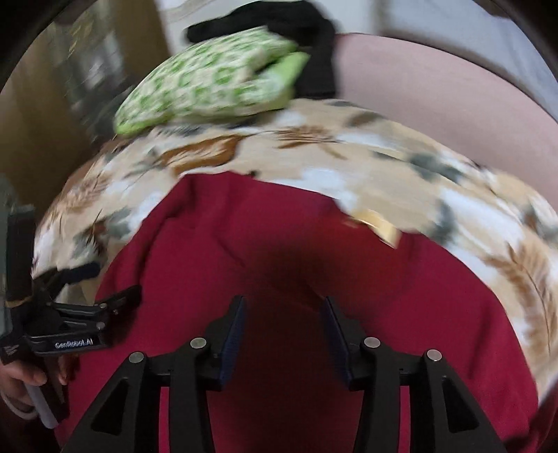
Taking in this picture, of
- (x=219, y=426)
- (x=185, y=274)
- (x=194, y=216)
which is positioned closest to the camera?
(x=219, y=426)

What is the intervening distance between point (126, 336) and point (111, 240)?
15.5 centimetres

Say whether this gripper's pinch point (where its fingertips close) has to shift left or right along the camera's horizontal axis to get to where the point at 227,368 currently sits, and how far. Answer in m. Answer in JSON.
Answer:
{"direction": "left", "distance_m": 0.022}

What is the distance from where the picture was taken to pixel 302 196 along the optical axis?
208 mm

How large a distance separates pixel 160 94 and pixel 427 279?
54.2cm

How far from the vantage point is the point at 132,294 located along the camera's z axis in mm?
150

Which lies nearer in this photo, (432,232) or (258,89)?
(432,232)

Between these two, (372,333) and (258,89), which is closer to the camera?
(372,333)

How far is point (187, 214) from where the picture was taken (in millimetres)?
199

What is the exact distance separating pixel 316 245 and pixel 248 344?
0.094 meters

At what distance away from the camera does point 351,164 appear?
0.217 metres

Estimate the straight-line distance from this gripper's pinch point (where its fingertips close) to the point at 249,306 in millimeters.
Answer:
35

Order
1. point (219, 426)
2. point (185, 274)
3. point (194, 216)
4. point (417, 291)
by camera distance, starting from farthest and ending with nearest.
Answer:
point (194, 216) → point (185, 274) → point (417, 291) → point (219, 426)

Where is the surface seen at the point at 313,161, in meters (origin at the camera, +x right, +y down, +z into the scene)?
(0.038, -0.100, 0.237)

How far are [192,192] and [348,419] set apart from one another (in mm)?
244

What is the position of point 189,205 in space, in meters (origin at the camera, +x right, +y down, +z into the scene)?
(-0.093, -0.042, 0.203)

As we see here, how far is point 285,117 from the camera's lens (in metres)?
0.353

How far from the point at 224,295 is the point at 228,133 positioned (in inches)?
11.03

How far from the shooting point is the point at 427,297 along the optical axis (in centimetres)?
13.8

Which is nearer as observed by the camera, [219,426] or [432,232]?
[219,426]

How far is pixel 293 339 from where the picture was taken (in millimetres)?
138

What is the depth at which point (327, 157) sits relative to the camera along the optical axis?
0.749ft

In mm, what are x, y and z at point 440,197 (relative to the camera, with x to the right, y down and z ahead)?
(166, -52, 175)

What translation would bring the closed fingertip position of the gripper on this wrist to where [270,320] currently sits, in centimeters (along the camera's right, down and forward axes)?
(-0.9, 1.5, 1.7)

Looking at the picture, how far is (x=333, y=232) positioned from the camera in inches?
7.08

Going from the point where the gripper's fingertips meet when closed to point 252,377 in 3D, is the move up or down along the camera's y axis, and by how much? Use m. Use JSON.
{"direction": "down", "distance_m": 0.052}

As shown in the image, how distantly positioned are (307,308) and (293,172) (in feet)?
0.546
